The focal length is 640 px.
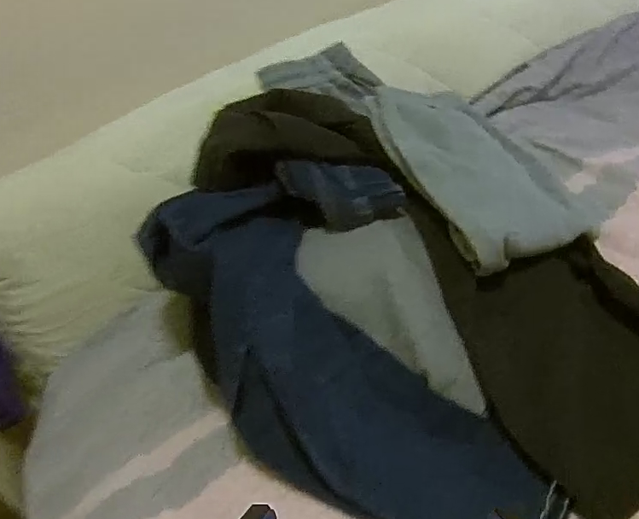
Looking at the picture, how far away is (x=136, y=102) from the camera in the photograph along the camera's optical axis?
974 mm

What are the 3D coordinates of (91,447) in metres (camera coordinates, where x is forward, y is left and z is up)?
(0.704, 0.276, -0.214)

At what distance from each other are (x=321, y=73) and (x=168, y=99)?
0.23 meters

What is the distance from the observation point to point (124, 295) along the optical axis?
93.6 centimetres

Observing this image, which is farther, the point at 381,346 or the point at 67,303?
the point at 67,303

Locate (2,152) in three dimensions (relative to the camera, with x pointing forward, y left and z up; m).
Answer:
(0.905, 0.496, 0.182)

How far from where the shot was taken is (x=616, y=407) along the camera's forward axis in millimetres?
483

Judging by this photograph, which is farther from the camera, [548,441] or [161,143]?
[161,143]

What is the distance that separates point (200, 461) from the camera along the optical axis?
626mm

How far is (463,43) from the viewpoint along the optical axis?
96.3 centimetres

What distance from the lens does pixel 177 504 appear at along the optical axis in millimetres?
588

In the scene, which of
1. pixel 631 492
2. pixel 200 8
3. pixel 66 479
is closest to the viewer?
pixel 631 492

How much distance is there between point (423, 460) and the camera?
19.77 inches

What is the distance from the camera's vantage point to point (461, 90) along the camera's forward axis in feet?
3.29

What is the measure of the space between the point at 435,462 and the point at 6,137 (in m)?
0.80

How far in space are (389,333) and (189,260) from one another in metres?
0.22

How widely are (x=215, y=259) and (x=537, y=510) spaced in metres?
0.37

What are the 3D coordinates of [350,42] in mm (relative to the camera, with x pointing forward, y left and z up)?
(949, -42, 337)

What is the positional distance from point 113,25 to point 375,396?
719 millimetres

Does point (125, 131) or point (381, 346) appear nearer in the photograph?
point (381, 346)

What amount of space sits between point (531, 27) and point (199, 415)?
792mm

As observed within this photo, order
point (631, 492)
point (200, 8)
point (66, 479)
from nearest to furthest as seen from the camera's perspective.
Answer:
1. point (631, 492)
2. point (66, 479)
3. point (200, 8)

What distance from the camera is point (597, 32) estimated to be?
986 millimetres
